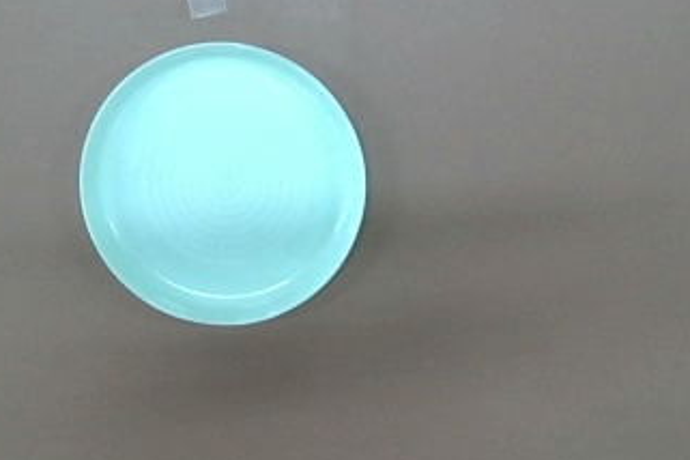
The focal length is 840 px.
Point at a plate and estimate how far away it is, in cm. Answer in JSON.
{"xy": [220, 164], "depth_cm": 55.4}
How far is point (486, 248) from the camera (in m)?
0.569
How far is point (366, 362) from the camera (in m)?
0.581
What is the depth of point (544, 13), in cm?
54.1
